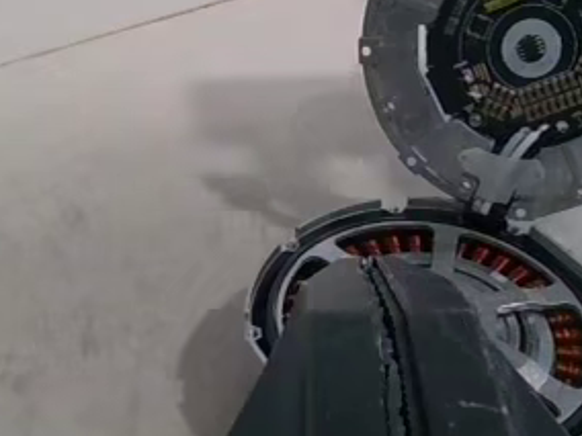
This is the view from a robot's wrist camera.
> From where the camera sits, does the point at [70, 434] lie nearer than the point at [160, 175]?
Yes
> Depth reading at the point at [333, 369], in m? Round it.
0.07
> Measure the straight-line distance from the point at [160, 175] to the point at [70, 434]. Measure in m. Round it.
0.11
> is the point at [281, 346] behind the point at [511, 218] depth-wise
No
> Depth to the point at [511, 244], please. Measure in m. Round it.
0.20
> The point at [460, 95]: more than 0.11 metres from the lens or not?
Yes
